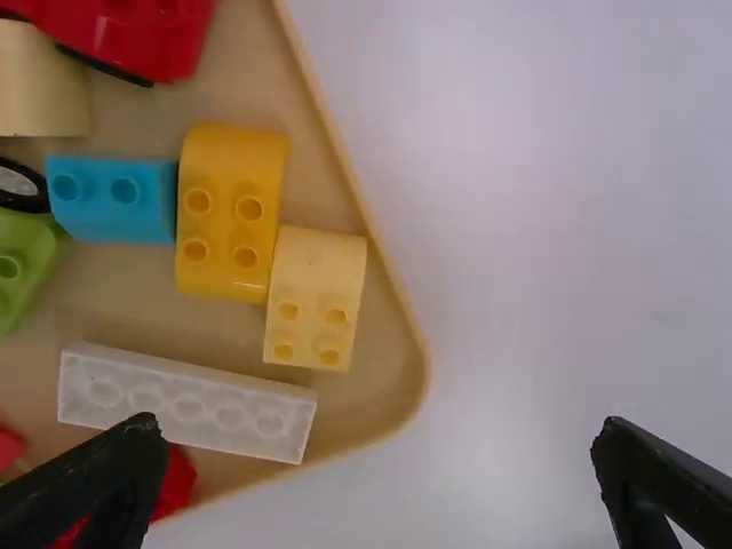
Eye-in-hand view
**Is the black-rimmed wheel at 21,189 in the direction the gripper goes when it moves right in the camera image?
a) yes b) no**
b

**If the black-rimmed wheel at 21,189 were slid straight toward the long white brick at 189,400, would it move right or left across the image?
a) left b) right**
b

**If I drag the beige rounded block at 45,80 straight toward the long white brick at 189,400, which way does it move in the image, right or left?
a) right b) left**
a

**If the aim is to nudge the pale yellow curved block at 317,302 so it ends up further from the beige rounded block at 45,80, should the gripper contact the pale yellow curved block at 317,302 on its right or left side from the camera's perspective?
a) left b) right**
a

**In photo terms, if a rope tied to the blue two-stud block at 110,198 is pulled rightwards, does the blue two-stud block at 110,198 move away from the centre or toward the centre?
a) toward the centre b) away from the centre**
a

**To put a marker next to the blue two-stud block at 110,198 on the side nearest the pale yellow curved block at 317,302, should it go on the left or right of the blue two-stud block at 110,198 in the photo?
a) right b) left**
a

